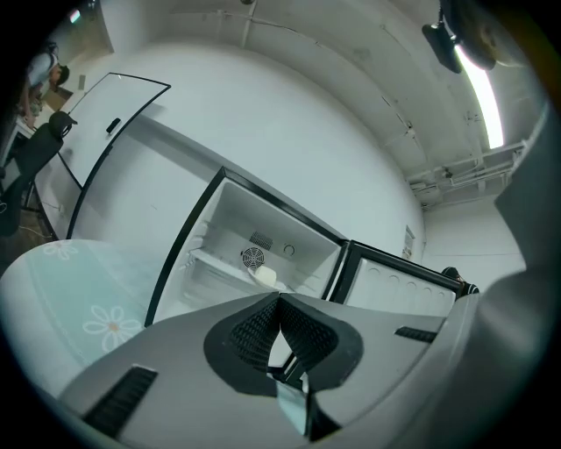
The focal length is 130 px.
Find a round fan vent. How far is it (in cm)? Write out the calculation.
Position in the image: (252, 258)
Endpoints: (242, 258), (264, 258)
Size in pixels = 264 - 242 = 22 px
True size: about 8.1 cm
Distance = focal length * true size / size in pixels = 130 * 8.1 / 22 = 47.9 cm
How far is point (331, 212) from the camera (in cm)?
96.2
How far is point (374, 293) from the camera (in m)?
0.27
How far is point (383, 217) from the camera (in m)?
1.21
